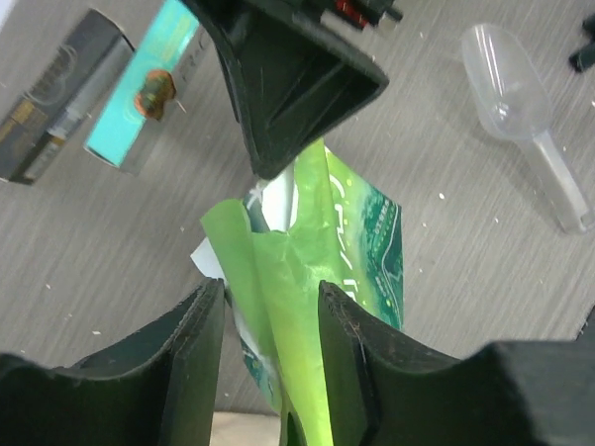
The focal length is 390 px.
Prompt: If the image were cropped to keep only x < width / 2, would the part of the teal box near <175, 42> be cut out?
Response: no

Prompt: With columns numbered from the right edge, is the column shift that would bring the black box near <92, 58> to the centre negative or positive?
Response: negative

